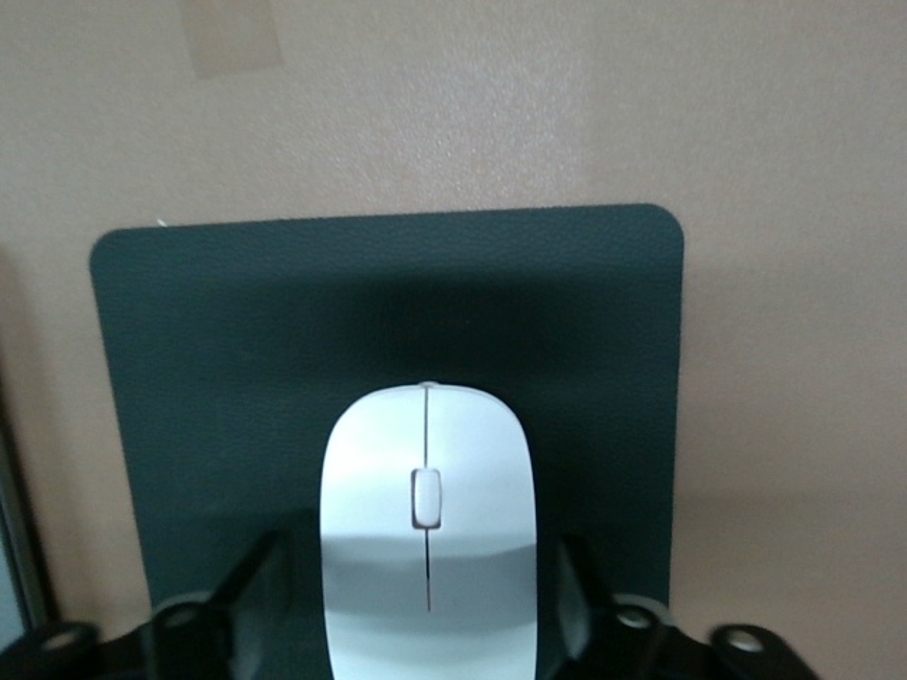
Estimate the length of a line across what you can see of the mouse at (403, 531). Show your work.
Actual size ≈ 5.9 cm
Opposite edges: (319, 531), (536, 531)
Size in the image = 536 − 319 = 217 px
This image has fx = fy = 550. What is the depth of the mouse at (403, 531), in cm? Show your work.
Depth = focal length × actual size / size in the image = 550 × 5.9 / 217 = 15.0 cm
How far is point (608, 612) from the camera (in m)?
0.11
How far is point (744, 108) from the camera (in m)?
0.14
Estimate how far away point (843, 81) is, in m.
0.14
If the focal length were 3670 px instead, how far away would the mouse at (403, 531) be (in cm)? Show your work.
Depth = focal length × actual size / size in the image = 3670 × 5.9 / 217 = 99.8 cm
